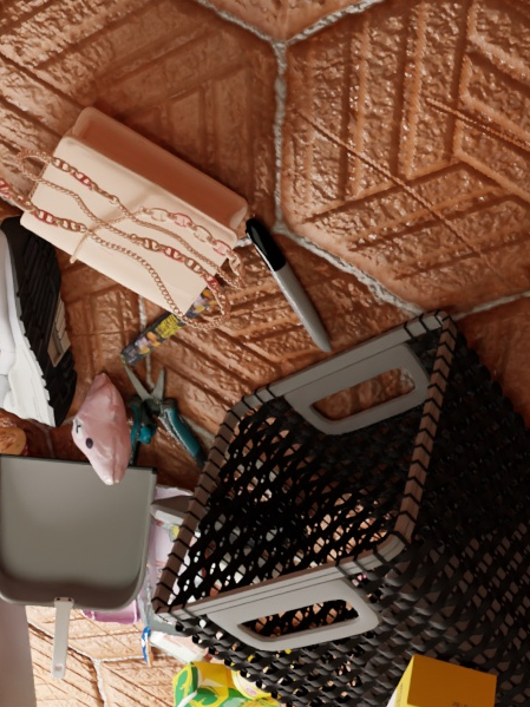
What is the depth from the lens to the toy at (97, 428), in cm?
104.5
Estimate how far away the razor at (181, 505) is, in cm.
106.4
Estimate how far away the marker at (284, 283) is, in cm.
88.0
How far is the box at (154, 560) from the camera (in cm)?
116.7
